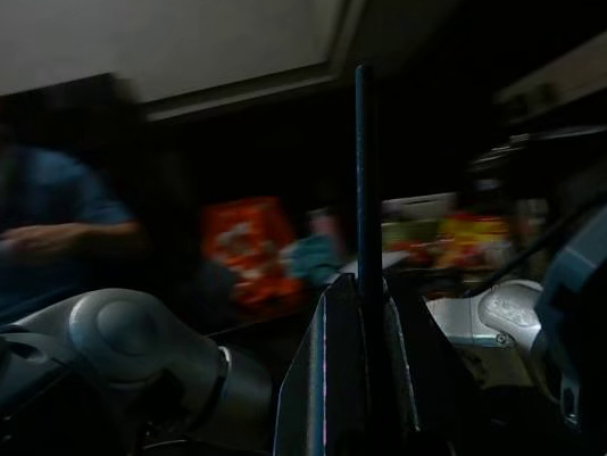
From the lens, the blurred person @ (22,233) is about eighty-eight centimetres away.
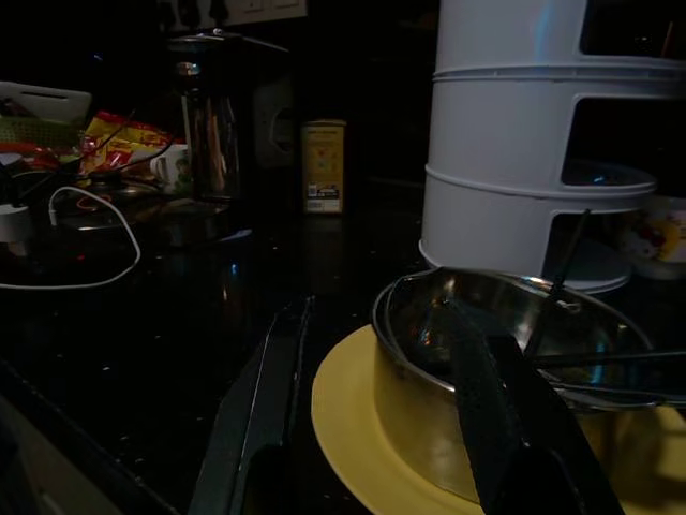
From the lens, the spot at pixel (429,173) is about forty-seven centimetres away.
